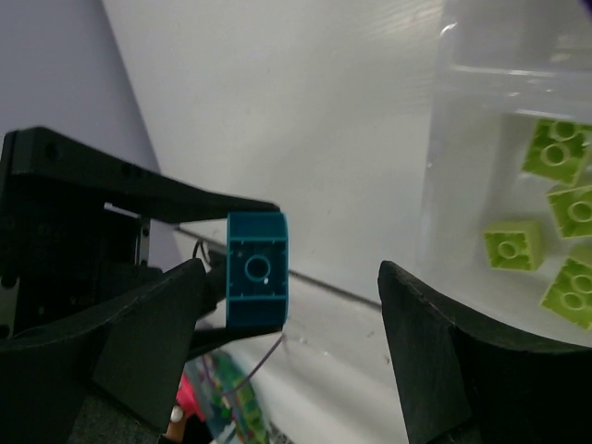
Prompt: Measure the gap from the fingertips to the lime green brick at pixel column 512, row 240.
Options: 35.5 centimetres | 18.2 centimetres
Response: 18.2 centimetres

